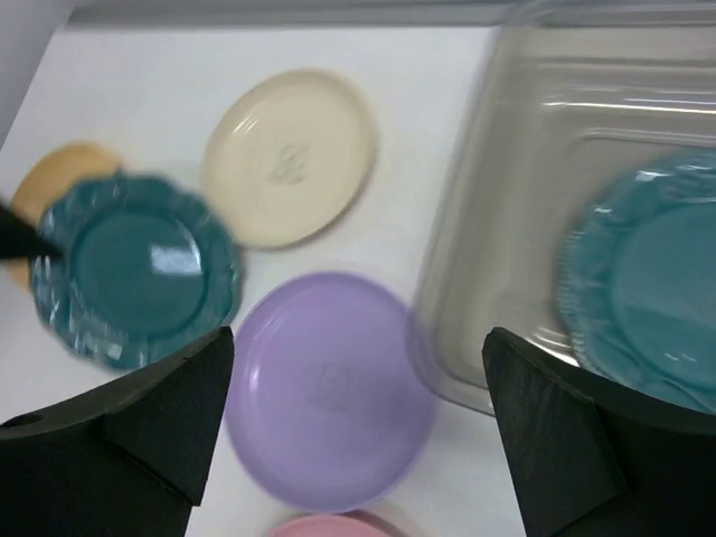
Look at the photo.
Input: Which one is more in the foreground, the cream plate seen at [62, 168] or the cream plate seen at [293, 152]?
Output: cream plate seen at [293, 152]
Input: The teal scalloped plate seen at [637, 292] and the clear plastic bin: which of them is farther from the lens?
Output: clear plastic bin
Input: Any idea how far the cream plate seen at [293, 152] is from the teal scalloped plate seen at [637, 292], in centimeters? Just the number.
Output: 34.2
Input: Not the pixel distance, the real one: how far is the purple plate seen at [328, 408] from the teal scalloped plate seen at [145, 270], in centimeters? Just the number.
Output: 23.4
